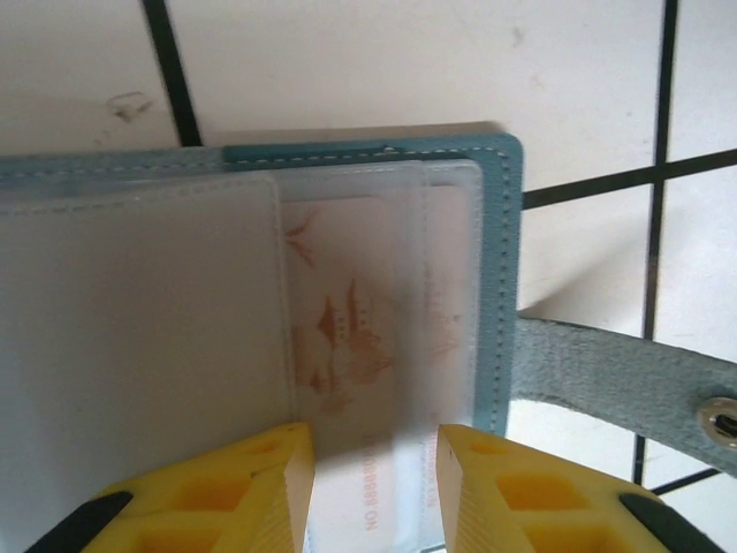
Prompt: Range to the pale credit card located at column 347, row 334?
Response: 9.0 centimeters

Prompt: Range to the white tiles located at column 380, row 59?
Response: 8.3 centimeters

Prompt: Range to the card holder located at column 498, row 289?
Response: 9.9 centimeters

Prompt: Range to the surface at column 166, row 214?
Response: 7.5 centimeters

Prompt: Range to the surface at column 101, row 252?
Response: 7.4 centimeters

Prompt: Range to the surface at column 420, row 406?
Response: 10.0 centimeters

